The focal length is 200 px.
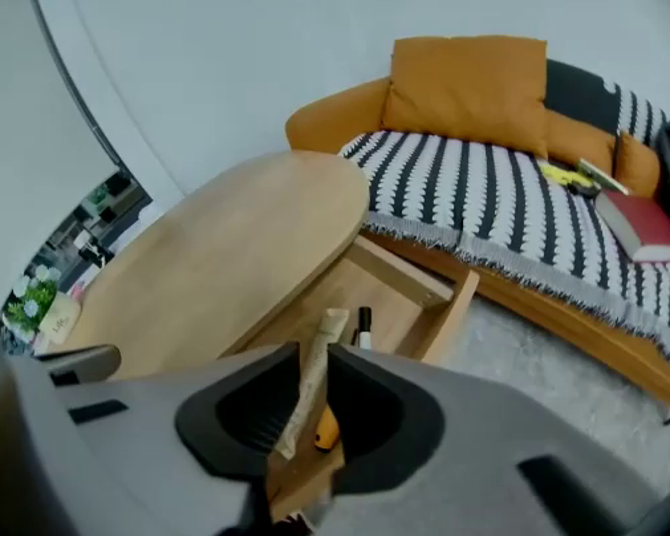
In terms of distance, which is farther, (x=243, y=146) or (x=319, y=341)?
(x=243, y=146)

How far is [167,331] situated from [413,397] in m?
0.291

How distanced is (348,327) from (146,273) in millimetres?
387

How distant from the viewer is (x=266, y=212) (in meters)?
0.321

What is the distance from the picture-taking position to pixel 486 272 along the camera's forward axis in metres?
0.375

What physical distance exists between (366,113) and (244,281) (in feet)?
2.092

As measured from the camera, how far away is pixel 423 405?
0.203ft

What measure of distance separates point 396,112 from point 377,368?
2.446 feet

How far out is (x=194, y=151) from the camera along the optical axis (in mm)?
500

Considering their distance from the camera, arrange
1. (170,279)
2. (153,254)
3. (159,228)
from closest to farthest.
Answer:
1. (170,279)
2. (153,254)
3. (159,228)

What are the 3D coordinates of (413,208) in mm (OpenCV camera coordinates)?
(167, -121, 401)

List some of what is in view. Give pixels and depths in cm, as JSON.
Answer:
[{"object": "tube", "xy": [329, 327], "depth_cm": 30.2}]

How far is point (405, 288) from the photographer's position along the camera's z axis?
0.297m

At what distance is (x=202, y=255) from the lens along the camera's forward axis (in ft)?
0.945

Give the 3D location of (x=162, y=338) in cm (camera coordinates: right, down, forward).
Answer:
(-22.4, 10.1, 20.5)

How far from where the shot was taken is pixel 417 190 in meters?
0.401

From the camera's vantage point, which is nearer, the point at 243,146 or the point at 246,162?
the point at 246,162

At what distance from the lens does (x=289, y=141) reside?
46.8cm
